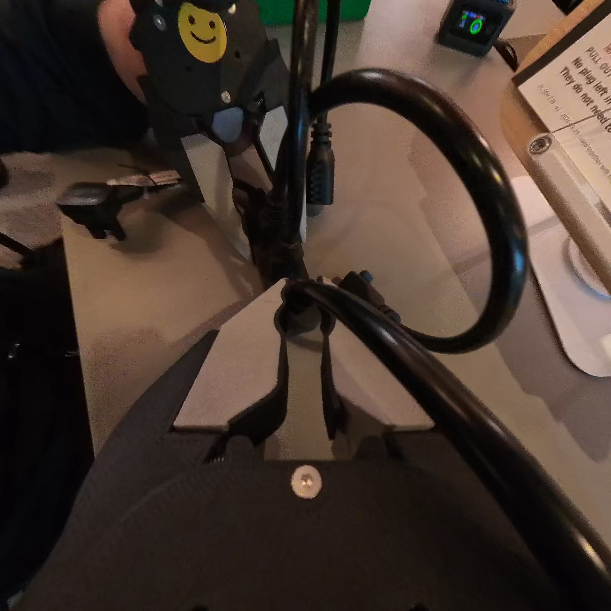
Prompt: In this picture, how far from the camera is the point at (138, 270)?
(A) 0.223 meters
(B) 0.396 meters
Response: A

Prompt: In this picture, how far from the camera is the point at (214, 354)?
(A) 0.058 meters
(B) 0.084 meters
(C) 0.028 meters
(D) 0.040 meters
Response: B

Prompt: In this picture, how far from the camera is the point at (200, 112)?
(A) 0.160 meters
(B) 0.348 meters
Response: A

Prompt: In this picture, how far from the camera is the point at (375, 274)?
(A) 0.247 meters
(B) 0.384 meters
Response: A

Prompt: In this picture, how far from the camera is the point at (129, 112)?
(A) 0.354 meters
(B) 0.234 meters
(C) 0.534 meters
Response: B

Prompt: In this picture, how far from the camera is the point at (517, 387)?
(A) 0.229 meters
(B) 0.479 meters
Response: A

